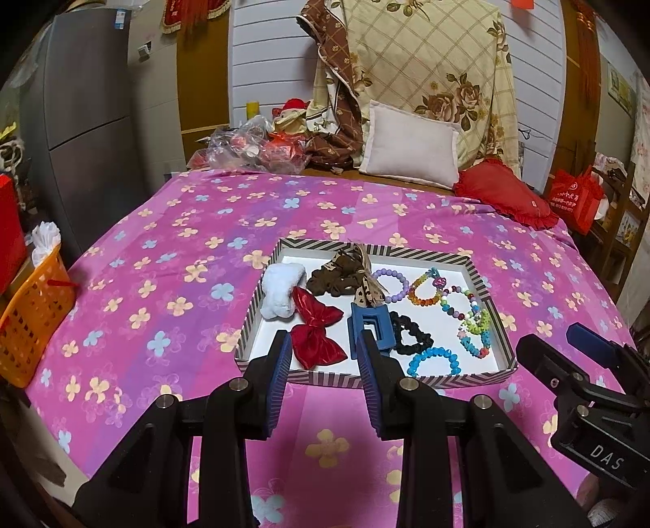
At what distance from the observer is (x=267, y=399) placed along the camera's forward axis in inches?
2.87

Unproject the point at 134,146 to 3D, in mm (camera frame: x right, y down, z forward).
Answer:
(-1042, -692, 930)

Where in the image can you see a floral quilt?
(426,61)

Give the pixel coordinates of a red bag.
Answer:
(574,201)

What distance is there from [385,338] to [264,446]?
177 millimetres

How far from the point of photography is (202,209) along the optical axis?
1.849 ft

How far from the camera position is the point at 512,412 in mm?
208

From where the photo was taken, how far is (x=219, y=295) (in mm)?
349

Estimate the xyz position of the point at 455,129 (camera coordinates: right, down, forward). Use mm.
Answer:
(589, -650, 887)

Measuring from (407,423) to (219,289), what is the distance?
0.35 metres

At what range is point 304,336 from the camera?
0.26 meters

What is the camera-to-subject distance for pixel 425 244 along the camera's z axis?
0.48m

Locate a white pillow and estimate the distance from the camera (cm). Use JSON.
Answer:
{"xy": [410, 148], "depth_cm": 85.8}

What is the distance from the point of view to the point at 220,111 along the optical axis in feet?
3.35

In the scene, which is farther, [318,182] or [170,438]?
[318,182]

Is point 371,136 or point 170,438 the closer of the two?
point 170,438

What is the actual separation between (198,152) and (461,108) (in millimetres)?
1161

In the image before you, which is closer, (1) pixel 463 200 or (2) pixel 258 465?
(2) pixel 258 465

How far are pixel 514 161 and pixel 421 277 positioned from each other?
95.7 centimetres

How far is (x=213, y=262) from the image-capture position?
0.40 m

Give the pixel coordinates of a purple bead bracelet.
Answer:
(391,285)

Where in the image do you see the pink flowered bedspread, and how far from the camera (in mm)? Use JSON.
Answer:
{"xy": [163, 251], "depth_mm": 435}

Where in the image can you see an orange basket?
(34, 320)
